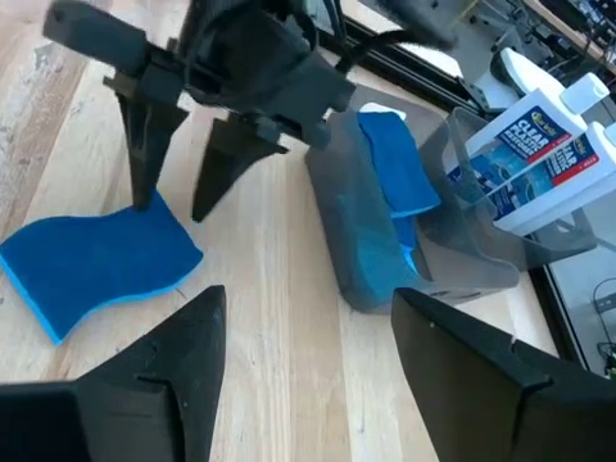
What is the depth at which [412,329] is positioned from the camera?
9.7cm

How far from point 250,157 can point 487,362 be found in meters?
0.213

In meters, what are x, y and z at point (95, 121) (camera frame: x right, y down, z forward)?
(-0.160, -0.082, 0.300)

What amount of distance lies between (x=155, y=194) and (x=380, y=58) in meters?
0.405

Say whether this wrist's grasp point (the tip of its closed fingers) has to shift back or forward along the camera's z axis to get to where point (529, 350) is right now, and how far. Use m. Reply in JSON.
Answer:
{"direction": "back", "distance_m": 0.035}

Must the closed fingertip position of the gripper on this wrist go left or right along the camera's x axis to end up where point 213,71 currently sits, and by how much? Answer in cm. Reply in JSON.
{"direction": "left", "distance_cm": 5.3}

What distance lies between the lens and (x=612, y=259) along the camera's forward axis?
9.777ft

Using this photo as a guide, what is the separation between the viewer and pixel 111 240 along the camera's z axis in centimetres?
25.6

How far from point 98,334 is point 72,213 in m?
0.082

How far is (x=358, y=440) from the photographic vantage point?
0.290 m

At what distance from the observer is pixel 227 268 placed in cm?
30.1

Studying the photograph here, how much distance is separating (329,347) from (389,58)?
17.27 inches

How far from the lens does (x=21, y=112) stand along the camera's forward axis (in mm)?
271

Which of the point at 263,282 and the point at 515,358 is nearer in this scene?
the point at 515,358

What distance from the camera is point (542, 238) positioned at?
1.662 ft

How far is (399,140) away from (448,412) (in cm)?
30.7

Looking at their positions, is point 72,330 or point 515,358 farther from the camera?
point 72,330

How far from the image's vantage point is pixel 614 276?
2.866 m

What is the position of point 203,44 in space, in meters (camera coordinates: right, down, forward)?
(-0.054, -0.096, 0.210)

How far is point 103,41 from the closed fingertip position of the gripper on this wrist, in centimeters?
15.5

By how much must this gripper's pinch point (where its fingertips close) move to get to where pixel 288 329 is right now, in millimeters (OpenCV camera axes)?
(-18, 52, 194)

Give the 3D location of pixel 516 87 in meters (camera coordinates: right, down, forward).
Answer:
(0.896, -0.619, 1.861)

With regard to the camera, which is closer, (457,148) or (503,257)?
(457,148)

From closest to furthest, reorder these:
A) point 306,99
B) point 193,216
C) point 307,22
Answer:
point 306,99
point 307,22
point 193,216

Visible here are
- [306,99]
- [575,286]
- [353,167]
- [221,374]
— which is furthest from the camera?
[575,286]

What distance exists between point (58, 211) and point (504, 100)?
1.968 metres

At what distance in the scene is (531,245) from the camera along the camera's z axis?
18.29 inches
